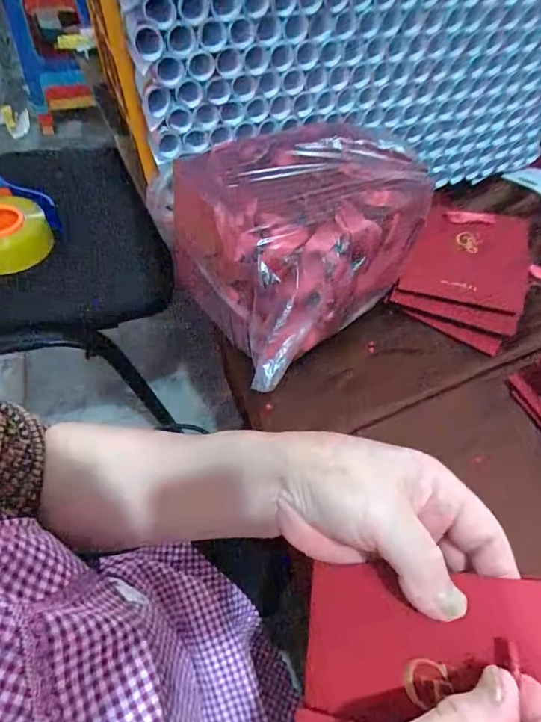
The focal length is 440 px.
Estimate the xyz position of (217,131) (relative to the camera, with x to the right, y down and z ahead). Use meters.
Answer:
(-0.061, -0.263, 0.505)

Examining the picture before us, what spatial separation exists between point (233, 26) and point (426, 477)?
443mm

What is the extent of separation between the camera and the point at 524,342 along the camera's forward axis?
0.51m

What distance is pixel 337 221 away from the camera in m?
0.40

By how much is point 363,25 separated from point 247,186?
0.22 meters

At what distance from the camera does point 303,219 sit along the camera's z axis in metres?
0.40

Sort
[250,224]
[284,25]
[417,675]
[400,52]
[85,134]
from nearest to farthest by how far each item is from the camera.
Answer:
[417,675], [250,224], [284,25], [400,52], [85,134]

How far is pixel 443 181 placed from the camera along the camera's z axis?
0.68 metres

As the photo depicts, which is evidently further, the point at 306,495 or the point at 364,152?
the point at 364,152

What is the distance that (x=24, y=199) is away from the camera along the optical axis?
2.314 feet

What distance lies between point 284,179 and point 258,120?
0.13 m

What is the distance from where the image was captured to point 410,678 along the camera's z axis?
20.3 centimetres

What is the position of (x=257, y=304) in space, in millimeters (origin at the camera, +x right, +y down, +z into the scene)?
(-12, -51, 400)

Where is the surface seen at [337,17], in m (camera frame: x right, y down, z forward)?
(0.069, -0.354, 0.454)

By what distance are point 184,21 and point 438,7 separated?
0.916 feet

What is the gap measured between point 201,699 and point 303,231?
0.41 meters

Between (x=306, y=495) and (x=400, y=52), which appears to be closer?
(x=306, y=495)

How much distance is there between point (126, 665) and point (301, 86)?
546mm

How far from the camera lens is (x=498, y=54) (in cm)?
56.1

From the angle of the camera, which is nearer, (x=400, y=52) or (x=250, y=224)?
(x=250, y=224)

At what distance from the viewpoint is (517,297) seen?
55.2 cm

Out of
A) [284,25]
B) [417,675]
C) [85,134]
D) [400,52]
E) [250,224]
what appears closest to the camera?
[417,675]

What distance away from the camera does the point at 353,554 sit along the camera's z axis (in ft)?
0.75
